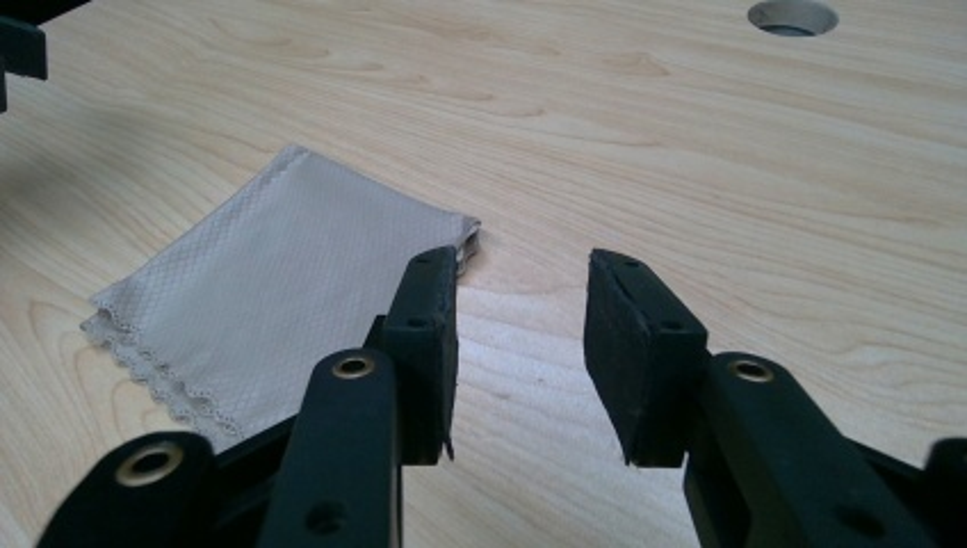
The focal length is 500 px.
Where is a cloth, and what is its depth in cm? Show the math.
Location: (261, 295)
Opposite edges: (151, 391), (384, 187)
Apparent span = √((384 - 151)² + (391 - 187)²) = 310 px
True span ≈ 12.7 cm
Distance = focal length · true span / apparent span = 500 · 12.7 / 310 = 20.5 cm
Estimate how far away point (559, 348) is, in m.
0.180
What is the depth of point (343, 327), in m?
0.194
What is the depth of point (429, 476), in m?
0.157
